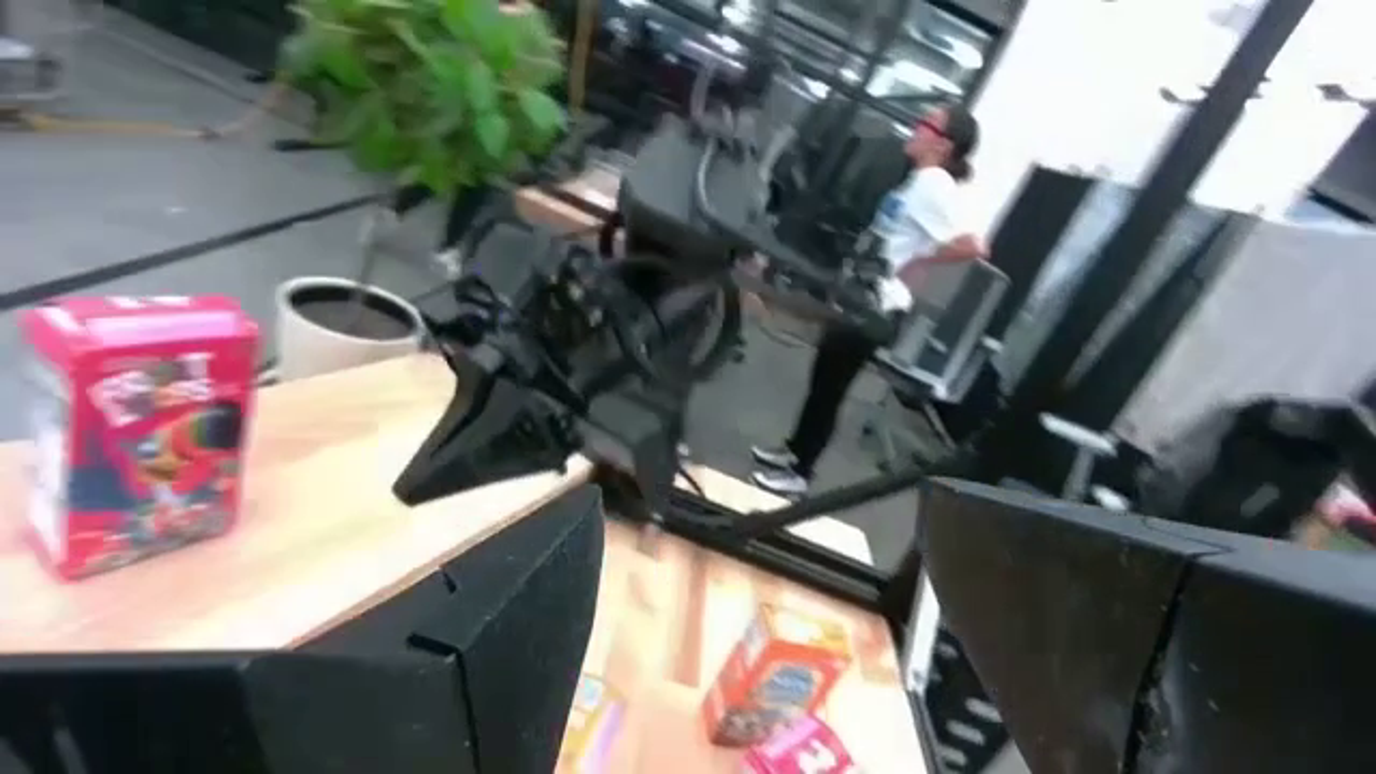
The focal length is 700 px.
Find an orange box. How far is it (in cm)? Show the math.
Location: (790, 654)
Endpoints: (732, 655), (815, 708)
Size in pixels = √((815 − 732)² + (708 − 655)²) = 98 px
Real size ≈ 8.2 cm
Depth = focal length × real size ÷ size in pixels = 700 × 8.2 ÷ 98 = 58.6 cm
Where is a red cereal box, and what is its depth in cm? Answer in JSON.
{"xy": [140, 362], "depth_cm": 28.2}
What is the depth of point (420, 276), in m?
2.770
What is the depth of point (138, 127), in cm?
290.8
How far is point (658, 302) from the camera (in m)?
0.386
